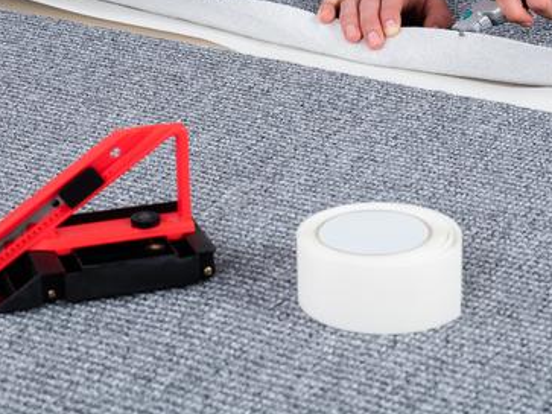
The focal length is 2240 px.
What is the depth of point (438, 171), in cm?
166.7
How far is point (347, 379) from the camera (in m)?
1.403
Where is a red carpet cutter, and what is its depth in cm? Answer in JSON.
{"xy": [88, 239], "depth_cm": 148.7}
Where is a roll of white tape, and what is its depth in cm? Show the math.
Pixel: (380, 268)
Edge pixels: (298, 264), (461, 273)
Size in the image = √((461 − 298)² + (273 − 264)²) = 163 px
True size ≈ 10.4 cm
Distance from the camera = focal length × true size ÷ size in the image = 2240 × 10.4 ÷ 163 = 142.9 cm
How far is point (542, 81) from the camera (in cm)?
184.0
